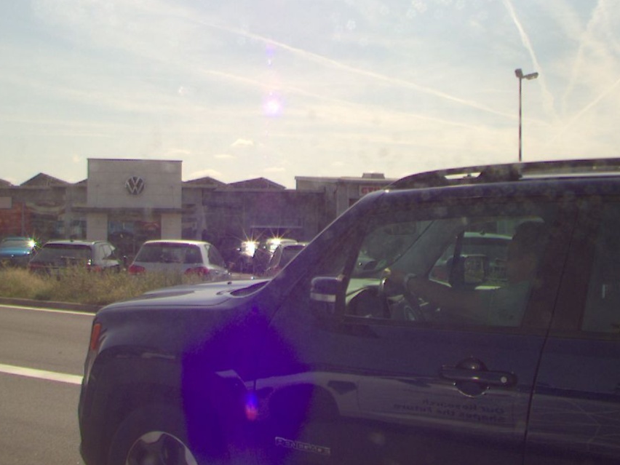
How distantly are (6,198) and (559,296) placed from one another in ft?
119

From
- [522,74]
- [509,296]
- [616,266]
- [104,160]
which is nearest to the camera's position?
[616,266]

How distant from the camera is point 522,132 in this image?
38.8 meters

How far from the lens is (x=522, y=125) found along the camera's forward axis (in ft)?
127

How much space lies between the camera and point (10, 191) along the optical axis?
116 feet

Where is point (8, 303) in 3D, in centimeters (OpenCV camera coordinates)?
(-523, 117, 1204)

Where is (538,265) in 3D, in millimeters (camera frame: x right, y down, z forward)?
(859, 118, 2801)

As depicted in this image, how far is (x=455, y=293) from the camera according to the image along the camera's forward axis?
285 cm

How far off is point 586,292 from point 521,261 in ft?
1.30

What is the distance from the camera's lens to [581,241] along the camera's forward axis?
2428 mm

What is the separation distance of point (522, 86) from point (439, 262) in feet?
122

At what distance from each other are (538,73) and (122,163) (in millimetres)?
22240

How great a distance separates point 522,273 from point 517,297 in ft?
0.70

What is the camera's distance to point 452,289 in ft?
9.50

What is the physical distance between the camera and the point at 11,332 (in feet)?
29.7

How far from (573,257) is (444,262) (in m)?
1.36

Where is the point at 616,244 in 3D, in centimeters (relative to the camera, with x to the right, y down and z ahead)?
(97, 3, 237)

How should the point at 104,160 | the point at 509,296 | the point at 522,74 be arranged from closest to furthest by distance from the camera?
1. the point at 509,296
2. the point at 104,160
3. the point at 522,74

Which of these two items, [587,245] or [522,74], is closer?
[587,245]

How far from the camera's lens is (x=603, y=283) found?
2.38 meters

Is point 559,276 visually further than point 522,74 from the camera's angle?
No

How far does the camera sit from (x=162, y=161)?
110 ft

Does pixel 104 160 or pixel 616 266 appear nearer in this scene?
pixel 616 266
